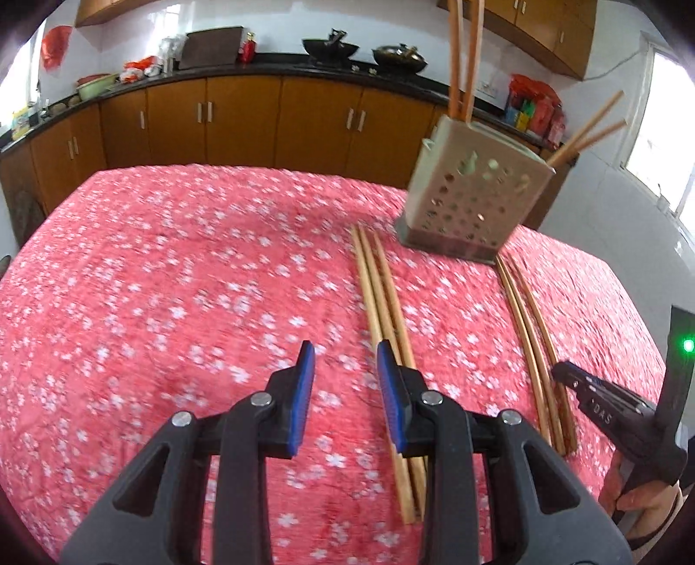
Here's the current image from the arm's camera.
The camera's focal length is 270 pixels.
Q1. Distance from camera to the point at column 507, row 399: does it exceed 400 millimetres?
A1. No

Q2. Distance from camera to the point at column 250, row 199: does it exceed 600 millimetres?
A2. No

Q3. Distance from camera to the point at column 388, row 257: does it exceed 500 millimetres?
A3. No

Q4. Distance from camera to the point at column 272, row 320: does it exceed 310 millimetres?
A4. No

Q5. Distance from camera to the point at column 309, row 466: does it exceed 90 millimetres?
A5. Yes

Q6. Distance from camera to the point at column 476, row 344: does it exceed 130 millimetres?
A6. Yes

